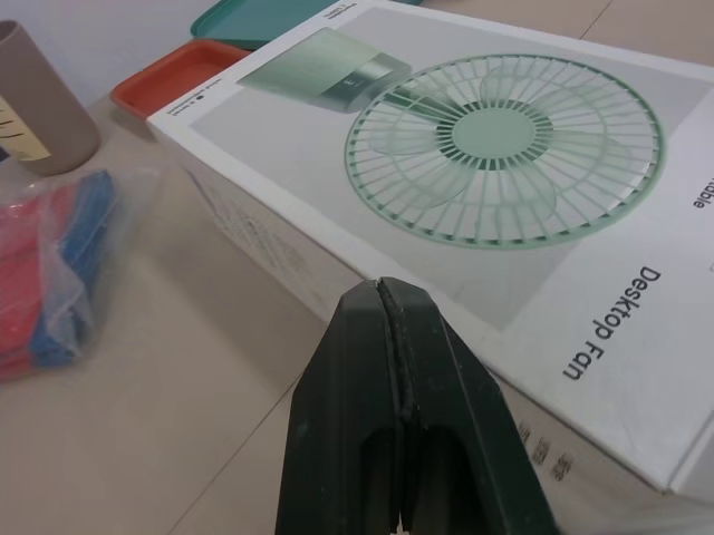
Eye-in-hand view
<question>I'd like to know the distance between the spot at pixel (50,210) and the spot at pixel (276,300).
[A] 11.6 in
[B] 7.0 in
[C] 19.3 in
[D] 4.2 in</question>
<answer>B</answer>
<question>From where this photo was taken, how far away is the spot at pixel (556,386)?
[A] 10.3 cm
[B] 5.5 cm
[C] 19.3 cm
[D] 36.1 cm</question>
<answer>A</answer>
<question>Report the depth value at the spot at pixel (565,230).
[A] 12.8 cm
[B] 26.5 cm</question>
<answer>A</answer>
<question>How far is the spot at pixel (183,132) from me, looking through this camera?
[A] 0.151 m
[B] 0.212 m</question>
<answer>B</answer>
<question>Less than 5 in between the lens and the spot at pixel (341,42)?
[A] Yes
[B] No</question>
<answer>B</answer>
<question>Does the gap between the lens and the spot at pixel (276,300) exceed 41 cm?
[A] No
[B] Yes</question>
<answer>A</answer>
